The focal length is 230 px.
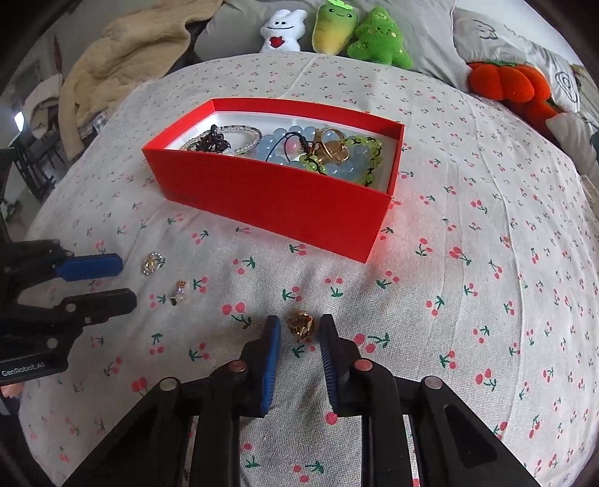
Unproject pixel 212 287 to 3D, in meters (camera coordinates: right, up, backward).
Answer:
(-0.053, -0.014, -0.131)

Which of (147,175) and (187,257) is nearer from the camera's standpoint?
(187,257)

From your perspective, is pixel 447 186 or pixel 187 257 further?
pixel 447 186

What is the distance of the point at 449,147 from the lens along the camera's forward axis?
21.5 centimetres

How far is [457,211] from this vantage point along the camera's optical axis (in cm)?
15.8

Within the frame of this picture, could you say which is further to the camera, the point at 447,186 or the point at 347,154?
the point at 447,186

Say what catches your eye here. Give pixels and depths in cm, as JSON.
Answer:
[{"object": "cherry-print bedsheet", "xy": [468, 300], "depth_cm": 11.7}, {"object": "gold earring", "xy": [300, 325], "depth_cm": 11.9}, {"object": "red box", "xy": [277, 202], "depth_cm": 12.6}]

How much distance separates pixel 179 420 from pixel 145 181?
0.221 m

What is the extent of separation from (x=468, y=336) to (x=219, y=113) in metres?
0.267

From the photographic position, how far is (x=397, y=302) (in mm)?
120

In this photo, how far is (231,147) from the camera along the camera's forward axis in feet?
0.506

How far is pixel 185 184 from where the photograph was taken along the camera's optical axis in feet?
0.478

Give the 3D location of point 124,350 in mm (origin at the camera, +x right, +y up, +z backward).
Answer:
(-110, -55, -106)

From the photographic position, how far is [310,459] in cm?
7.7

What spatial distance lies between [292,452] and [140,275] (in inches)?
5.76

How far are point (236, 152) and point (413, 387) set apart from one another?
0.163 meters

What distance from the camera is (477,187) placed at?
0.552 ft

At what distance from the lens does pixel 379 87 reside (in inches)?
10.07
